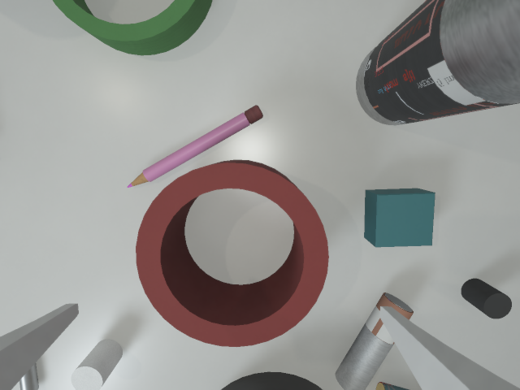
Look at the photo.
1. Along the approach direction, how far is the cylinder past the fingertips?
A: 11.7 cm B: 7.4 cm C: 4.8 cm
B
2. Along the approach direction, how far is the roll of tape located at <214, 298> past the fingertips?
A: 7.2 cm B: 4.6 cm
A
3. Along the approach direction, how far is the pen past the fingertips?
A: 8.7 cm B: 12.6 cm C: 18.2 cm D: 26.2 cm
A
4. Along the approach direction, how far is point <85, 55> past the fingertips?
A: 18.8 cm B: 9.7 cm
B
